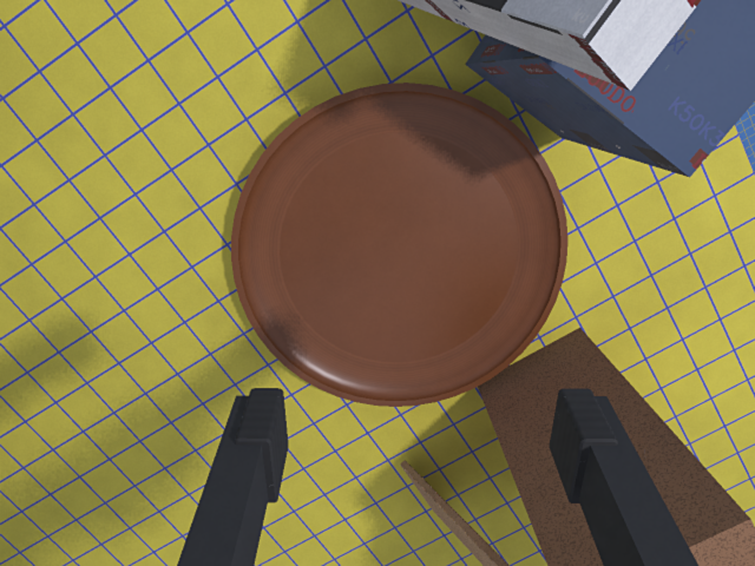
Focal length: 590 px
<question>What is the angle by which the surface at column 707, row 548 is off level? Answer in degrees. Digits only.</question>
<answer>0</answer>
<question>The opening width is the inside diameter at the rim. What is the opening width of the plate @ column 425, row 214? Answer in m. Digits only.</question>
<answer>0.17</answer>
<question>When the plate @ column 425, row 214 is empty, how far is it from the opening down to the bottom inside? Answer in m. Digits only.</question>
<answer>0.01</answer>
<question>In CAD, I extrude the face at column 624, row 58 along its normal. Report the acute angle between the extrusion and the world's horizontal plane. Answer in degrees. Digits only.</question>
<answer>65</answer>
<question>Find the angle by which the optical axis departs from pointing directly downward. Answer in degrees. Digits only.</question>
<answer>20</answer>
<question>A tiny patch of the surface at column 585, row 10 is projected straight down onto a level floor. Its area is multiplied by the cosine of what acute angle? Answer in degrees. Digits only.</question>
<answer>65</answer>
